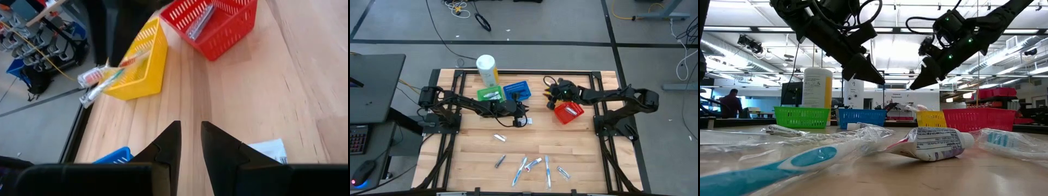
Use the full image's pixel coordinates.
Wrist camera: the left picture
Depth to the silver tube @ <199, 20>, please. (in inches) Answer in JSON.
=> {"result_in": 13.2}
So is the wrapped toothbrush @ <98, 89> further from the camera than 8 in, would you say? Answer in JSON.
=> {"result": true}
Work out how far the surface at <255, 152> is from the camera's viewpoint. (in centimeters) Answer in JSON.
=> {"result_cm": 6.5}
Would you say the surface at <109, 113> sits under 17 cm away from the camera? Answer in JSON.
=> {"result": false}
